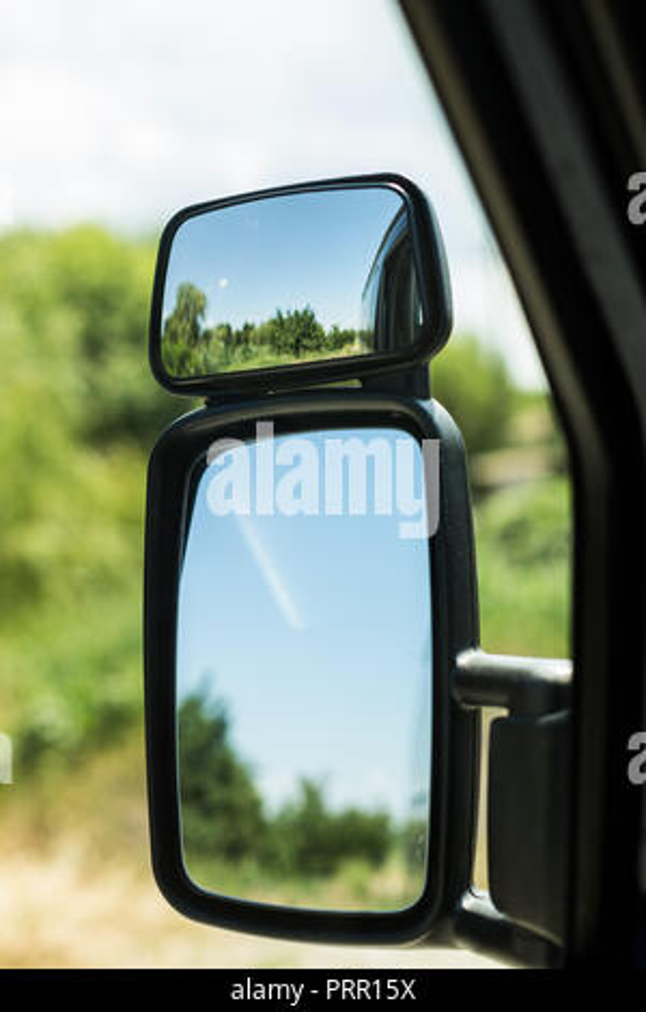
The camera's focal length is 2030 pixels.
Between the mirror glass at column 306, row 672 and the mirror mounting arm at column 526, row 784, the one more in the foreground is the mirror mounting arm.
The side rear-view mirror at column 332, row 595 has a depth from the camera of 113.5 cm.
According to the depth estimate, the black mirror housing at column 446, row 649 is 99.4 cm from the camera.
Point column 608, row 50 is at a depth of 83.0 cm.
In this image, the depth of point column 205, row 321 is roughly 106.3 cm.
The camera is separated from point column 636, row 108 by 83.5 cm.
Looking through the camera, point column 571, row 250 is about 87.3 cm away.
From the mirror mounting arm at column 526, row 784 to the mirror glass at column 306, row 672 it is 28.1 cm.
